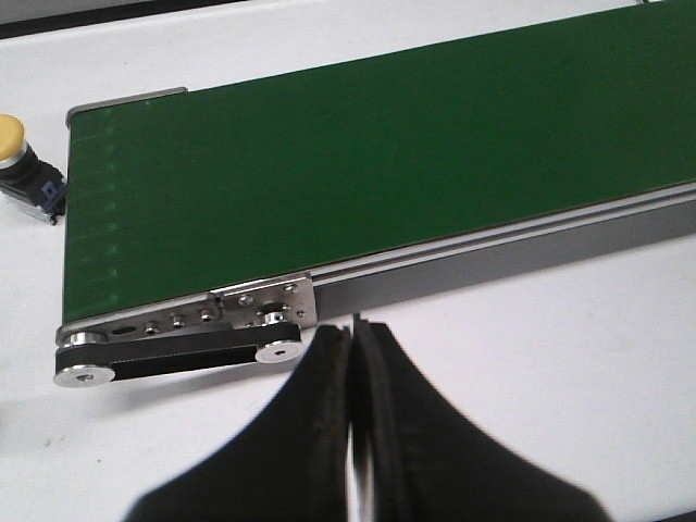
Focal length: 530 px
Q1. What is the Euclidean distance between point (x=121, y=499) and point (x=636, y=210)? (in cm)
A1. 33 cm

Q2. What is the Euclidean distance between point (x=66, y=290) and point (x=133, y=293)? (in cm)
A2. 4 cm

Q3. What is the Euclidean distance between point (x=374, y=388) and point (x=174, y=488)? (in cm)
A3. 4 cm

Q4. Estimate how far from the lens point (x=66, y=290) is. (in cm)
A4. 29 cm

Q5. Judging by depth only, is point (x=121, y=499) nearer to the viewer than point (x=174, y=488)?
A5. no

Q6. Which has the larger depth value, point (x=374, y=388) or point (x=133, y=293)?
A6. point (x=133, y=293)

